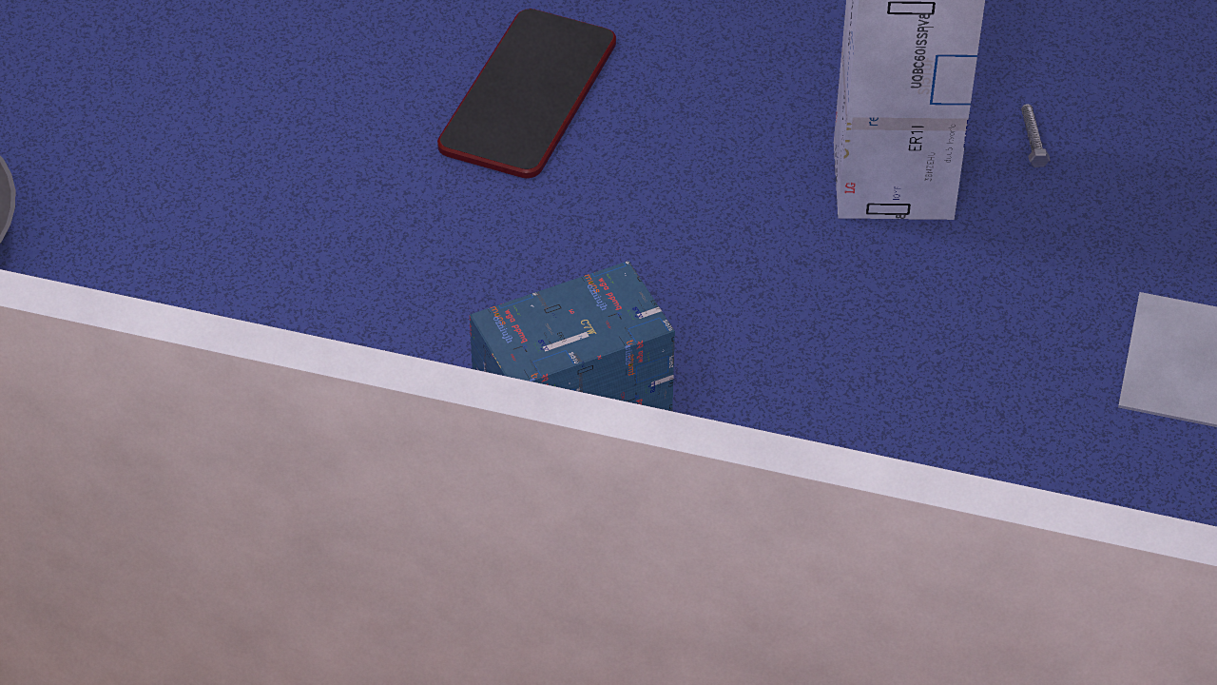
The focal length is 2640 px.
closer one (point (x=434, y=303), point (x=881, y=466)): point (x=881, y=466)
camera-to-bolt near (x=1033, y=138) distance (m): 1.79
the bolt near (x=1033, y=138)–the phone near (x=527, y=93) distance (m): 0.35
